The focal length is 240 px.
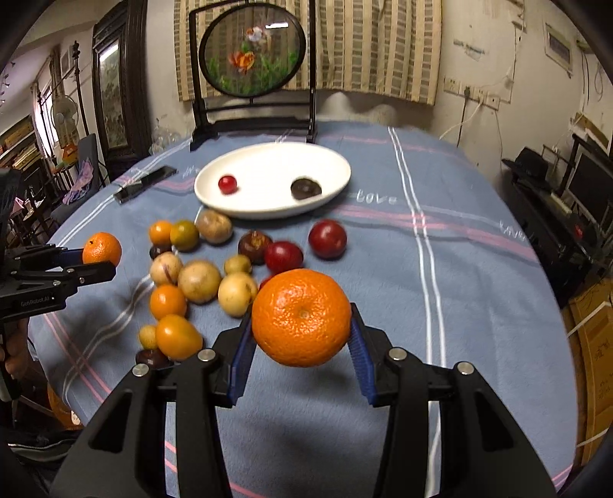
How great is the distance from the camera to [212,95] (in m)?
1.054

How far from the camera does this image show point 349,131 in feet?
1.949

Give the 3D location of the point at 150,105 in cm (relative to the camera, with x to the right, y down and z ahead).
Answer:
(-111.8, -106.0, 121.3)

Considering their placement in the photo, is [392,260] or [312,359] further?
[392,260]

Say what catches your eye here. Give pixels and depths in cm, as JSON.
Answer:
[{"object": "small red fruit", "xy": [227, 184], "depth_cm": 34.5}, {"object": "framed round goldfish screen", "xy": [253, 58], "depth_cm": 45.1}, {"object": "white oval plate", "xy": [329, 163], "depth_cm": 39.8}]

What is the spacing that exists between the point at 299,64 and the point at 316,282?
0.593 m

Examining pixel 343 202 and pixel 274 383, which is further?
pixel 343 202

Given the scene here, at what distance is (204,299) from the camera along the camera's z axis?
20.5 centimetres

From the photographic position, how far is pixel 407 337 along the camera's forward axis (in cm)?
18.3

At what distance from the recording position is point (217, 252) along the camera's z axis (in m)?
0.271

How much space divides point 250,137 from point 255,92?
0.434 ft

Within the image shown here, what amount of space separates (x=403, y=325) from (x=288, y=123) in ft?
1.875

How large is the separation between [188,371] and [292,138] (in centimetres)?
62.8

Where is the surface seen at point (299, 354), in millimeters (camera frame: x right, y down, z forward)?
(-2, 41, 86)

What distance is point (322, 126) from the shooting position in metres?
0.651

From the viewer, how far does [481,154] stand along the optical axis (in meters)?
0.931

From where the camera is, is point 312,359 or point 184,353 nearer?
point 312,359

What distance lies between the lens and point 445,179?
390mm
